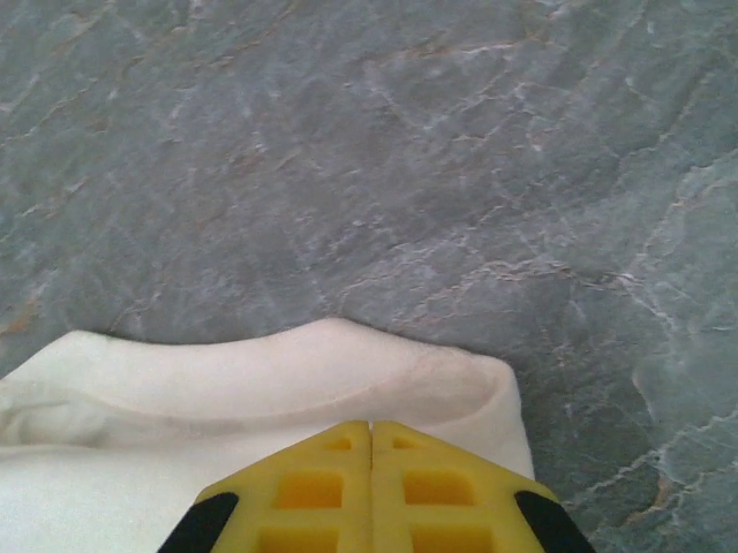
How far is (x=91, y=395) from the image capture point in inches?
6.80

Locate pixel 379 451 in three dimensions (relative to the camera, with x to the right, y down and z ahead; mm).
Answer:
(1, 30, 76)

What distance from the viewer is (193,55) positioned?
174mm

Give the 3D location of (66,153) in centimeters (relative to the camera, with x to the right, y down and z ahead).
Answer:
(-13.6, -5.3, 19.8)

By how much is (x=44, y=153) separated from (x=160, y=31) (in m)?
0.081

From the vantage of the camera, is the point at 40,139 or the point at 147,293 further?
the point at 40,139

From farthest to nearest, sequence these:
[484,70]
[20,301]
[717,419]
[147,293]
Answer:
1. [20,301]
2. [147,293]
3. [484,70]
4. [717,419]

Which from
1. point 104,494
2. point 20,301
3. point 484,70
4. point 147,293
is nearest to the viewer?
point 484,70

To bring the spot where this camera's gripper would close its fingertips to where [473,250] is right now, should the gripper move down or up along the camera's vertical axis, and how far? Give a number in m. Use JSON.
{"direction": "up", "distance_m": 0.042}

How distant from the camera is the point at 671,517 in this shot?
10.7cm

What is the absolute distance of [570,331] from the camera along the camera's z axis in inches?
4.65

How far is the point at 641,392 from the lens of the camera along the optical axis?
11.1 cm

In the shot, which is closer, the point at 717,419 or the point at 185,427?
the point at 717,419

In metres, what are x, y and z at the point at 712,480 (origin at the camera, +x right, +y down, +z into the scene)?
(0.079, 0.049, 0.105)

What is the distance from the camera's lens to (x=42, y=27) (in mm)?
210

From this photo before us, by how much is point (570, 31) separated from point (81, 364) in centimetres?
20.5

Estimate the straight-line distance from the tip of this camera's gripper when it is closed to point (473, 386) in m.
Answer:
0.041

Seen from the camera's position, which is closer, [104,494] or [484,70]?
[484,70]

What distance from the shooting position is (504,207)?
127 millimetres

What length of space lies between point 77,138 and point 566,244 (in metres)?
0.203

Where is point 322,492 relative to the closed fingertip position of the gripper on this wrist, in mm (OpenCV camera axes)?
(-9, 0, -21)

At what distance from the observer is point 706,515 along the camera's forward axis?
0.344 ft

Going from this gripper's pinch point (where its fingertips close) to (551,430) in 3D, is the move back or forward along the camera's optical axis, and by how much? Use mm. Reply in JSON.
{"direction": "forward", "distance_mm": 25}

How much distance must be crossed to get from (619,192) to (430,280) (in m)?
0.055

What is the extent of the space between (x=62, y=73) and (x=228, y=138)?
104 millimetres

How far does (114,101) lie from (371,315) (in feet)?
0.482

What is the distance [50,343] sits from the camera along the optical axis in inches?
7.35
